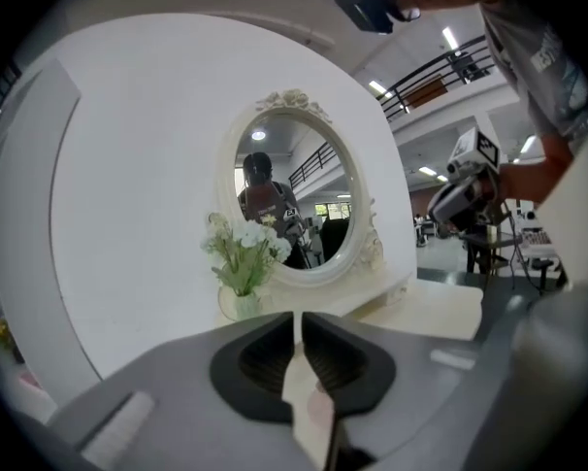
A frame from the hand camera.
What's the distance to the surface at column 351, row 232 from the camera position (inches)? Maybe 18.8 in.
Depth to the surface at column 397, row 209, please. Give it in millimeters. The camera is 604 mm from the surface at column 397, row 209.
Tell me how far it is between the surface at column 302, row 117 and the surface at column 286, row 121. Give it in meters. It comes to 0.063 m.
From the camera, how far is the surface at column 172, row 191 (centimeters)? About 26.6 cm.
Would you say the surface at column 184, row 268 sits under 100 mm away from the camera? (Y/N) N
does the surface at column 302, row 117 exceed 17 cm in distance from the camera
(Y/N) Y
